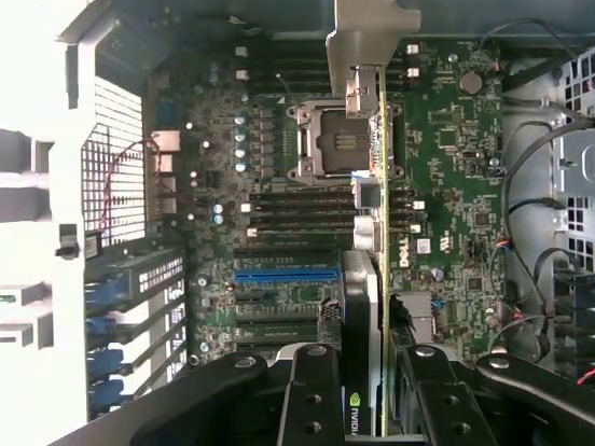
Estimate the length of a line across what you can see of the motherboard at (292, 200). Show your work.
Real size ≈ 29.7 cm
Edge pixels: (159, 202), (498, 199)
Apparent size = sqrt((498 - 159)^2 + (202 - 199)^2) = 339 px
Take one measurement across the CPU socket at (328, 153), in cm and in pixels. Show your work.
Real size ≈ 7.4 cm
Edge pixels: (328, 100), (329, 184)
Apparent size = sqrt((329 - 328)^2 + (184 - 100)^2) = 84 px
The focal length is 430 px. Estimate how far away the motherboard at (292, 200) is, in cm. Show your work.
Distance = focal length * real size / apparent size = 430 * 29.7 / 339 = 37.7 cm
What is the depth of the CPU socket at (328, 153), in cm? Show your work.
Distance = focal length * real size / apparent size = 430 * 7.4 / 84 = 37.9 cm
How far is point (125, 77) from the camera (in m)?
0.304
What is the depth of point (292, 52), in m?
0.376
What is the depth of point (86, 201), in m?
0.252
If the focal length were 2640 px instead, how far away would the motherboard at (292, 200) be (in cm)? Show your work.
Distance = focal length * real size / apparent size = 2640 * 29.7 / 339 = 231.3 cm
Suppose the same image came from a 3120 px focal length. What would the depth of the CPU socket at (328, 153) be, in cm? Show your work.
Distance = focal length * real size / apparent size = 3120 * 7.4 / 84 = 274.9 cm
